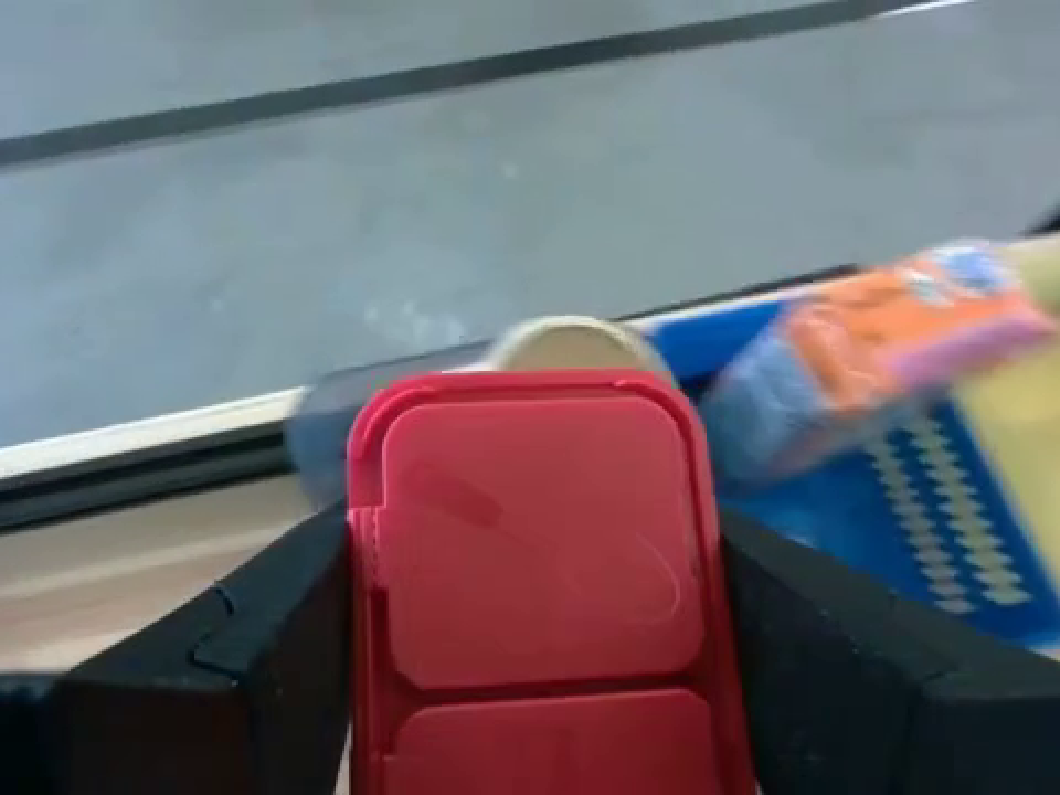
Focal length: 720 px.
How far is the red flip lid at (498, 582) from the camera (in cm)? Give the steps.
True span ≈ 4.6 cm
Opposite edges: (355, 585), (726, 579)
Span in the image = sqrt((726 - 355)^2 + (585 - 579)^2) = 371 px
Distance from the camera = focal length * true span / span in the image = 720 * 4.6 / 371 = 8.9 cm
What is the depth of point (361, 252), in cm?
140.6
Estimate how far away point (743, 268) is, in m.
1.407
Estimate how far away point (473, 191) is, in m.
1.482
